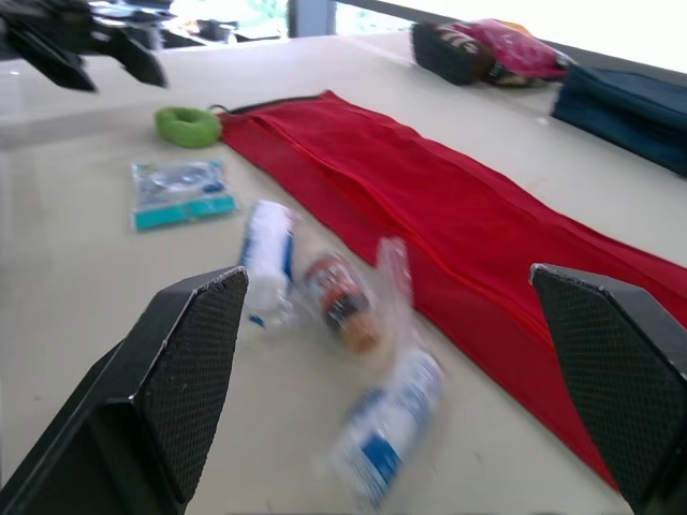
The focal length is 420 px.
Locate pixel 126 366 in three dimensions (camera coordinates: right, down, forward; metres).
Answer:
(-0.032, 0.016, 0.061)

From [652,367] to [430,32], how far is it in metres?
0.692

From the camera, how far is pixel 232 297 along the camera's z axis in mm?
95

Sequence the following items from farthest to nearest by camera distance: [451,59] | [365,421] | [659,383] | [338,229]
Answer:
[451,59] → [338,229] → [365,421] → [659,383]

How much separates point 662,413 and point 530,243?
269 millimetres

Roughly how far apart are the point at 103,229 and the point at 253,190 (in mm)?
121

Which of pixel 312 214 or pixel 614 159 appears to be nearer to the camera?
pixel 312 214

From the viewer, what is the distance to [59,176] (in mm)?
370

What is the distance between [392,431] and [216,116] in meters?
0.409

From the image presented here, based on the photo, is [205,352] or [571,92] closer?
[205,352]

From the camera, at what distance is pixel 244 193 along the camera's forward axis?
1.194ft

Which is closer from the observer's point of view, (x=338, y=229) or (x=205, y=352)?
(x=205, y=352)

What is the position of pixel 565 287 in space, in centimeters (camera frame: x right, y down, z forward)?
(4.7, 0.6, 8.9)

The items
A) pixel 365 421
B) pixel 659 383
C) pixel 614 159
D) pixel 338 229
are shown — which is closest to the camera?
pixel 659 383

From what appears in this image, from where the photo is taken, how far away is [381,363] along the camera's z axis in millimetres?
231

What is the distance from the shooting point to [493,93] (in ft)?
2.009

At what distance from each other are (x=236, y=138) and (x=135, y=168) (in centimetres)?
10.4

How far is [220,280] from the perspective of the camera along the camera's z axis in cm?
8.8

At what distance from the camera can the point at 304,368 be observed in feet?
0.742

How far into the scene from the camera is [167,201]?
338 millimetres

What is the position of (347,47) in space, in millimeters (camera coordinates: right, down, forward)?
(3, -392, 777)

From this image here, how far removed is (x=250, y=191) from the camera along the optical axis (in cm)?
36.6

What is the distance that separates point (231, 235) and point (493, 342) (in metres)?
0.197
